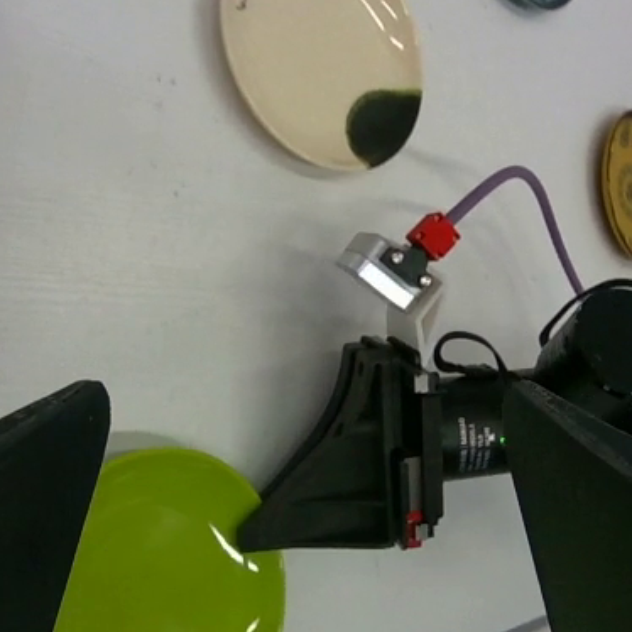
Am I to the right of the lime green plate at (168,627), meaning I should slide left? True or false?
True
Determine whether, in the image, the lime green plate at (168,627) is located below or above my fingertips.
Below
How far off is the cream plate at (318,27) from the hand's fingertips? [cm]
30.7cm
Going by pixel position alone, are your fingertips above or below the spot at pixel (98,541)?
Above
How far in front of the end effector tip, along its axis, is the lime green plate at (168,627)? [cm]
0.5cm
